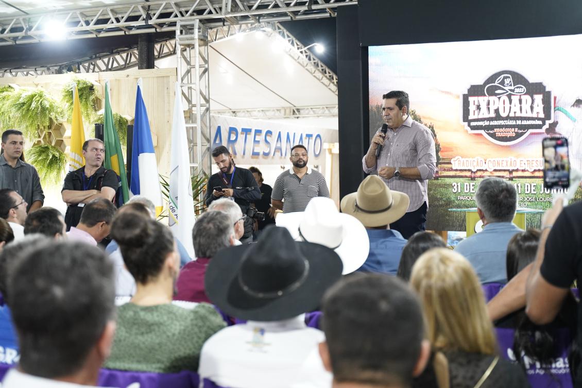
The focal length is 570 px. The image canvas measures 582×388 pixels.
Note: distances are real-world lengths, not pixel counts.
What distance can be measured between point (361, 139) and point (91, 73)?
4617 millimetres

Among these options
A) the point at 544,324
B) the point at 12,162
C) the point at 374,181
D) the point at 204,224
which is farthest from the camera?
the point at 12,162

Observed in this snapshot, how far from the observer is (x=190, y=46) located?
8.34 meters

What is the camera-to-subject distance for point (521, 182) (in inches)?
223

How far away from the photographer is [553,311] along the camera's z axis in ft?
5.32

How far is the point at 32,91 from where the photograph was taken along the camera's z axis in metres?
8.34

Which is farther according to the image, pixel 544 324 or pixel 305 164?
pixel 305 164

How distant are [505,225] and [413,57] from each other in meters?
3.54

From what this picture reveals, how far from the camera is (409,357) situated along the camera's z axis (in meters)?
0.94

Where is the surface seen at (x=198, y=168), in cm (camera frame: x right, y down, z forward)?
(-131, -36, 804)

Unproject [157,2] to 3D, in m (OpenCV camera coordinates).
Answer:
(-1.81, -2.61, 7.73)

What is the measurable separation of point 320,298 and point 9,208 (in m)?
2.95

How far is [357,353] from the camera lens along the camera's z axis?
0.92m

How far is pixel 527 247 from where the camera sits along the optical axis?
2.00 m

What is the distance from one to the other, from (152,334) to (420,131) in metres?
3.58

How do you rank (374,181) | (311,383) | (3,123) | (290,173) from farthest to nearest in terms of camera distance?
(3,123) > (290,173) > (374,181) > (311,383)

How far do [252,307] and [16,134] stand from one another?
429 centimetres

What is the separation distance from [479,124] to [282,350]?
4784 mm

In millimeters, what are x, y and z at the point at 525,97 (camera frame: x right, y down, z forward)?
(2321, -960, 5637)

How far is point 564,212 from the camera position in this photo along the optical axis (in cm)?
149

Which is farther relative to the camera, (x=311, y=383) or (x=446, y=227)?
(x=446, y=227)

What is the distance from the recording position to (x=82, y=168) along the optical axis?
16.2 feet
